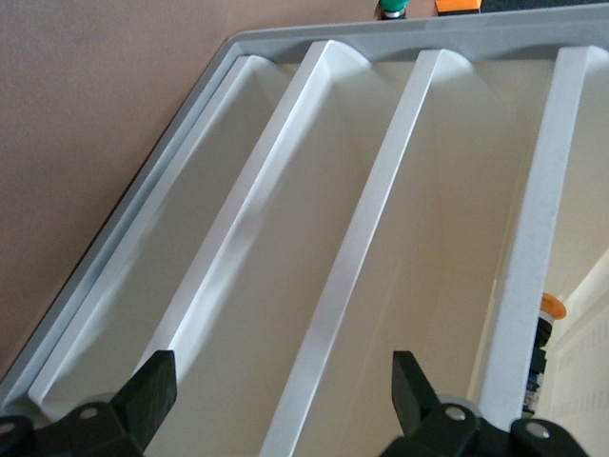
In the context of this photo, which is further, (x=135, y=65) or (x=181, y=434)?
(x=135, y=65)

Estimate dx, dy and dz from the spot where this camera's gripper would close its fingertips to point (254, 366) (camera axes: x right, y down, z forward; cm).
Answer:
(-2.2, 1.8, 5.7)

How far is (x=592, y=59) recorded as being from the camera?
0.555ft

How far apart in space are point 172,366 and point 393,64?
0.674 feet

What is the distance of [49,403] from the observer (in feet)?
0.604

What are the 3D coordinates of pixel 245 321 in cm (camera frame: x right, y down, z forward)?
(-3.5, 5.0, 20.7)

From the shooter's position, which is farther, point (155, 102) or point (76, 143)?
point (155, 102)

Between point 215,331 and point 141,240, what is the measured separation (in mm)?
75

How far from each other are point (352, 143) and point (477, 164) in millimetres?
91

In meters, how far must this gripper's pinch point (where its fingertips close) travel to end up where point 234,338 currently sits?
0.047

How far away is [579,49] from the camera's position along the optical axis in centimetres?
16.9

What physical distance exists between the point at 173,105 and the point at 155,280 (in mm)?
116

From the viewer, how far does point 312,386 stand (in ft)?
0.467

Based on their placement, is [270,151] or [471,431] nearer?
[471,431]

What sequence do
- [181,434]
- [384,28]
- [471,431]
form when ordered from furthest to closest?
[384,28] > [181,434] > [471,431]

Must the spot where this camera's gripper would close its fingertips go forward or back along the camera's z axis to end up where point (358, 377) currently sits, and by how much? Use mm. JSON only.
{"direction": "forward", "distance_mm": 27}

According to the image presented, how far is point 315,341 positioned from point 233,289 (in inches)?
2.48

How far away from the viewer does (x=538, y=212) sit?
0.452 ft

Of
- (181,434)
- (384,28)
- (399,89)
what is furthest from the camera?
(399,89)

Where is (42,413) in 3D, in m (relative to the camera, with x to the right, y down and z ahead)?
(-0.132, 0.090, 0.182)

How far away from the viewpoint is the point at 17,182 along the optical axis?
177 millimetres

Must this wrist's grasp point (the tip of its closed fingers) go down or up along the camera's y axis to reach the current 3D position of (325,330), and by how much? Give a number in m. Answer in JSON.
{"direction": "up", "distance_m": 0.022}

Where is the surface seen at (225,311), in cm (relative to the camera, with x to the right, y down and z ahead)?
(-4.2, 4.1, 19.2)

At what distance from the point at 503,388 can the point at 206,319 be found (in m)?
0.130

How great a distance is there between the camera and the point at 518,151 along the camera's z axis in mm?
239

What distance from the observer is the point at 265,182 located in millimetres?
202

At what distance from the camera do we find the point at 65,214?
0.655 ft
